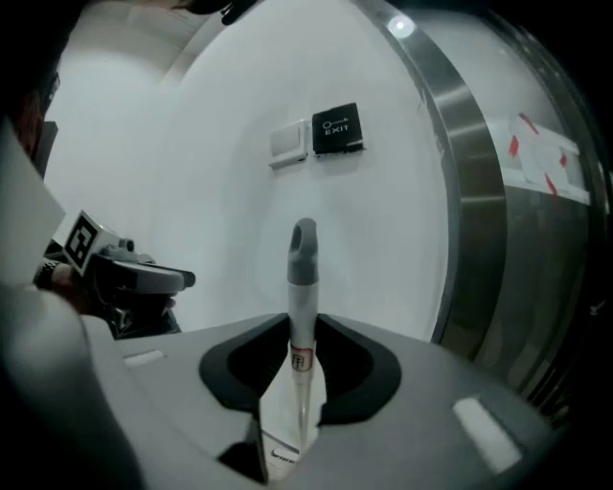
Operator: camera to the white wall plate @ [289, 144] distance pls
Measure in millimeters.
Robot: approx. 262 millimeters
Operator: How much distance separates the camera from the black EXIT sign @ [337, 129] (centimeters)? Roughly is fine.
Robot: approx. 21 centimeters
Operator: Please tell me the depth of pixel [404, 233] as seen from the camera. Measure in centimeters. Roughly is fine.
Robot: approx. 19 centimeters
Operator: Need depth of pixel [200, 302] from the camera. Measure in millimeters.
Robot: approx. 491 millimeters
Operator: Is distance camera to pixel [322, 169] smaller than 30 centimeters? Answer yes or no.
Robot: yes
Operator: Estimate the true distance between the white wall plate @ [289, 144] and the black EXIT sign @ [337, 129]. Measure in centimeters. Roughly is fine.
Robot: approx. 10 centimeters
